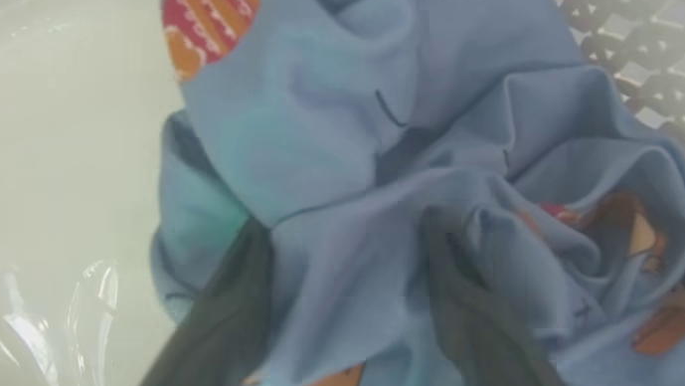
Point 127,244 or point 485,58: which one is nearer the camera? point 485,58
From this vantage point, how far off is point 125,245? 17.7 cm
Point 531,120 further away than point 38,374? nope
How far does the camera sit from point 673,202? 12.0 cm
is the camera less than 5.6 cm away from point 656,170 nope
